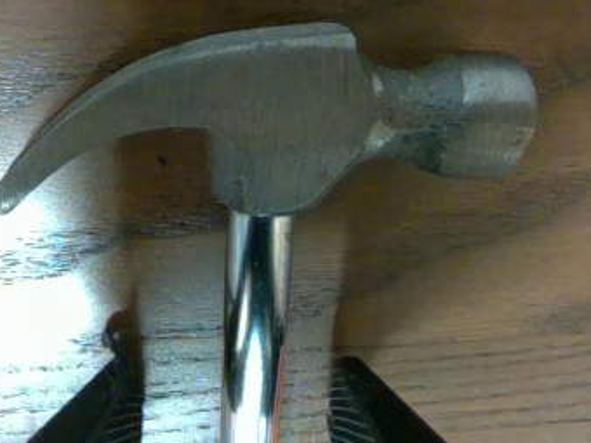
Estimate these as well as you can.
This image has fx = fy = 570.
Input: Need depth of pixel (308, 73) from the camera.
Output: Pixel (308, 73) sits about 6.6 centimetres away.
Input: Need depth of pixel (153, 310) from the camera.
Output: Pixel (153, 310) sits about 9.1 centimetres away.
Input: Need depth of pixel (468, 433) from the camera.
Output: Pixel (468, 433) sits about 11.2 centimetres away.
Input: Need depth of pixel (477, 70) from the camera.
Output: Pixel (477, 70) sits about 7.0 centimetres away.
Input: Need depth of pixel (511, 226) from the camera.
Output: Pixel (511, 226) sits about 9.4 centimetres away.
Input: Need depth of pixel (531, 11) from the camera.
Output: Pixel (531, 11) sits about 8.1 centimetres away.
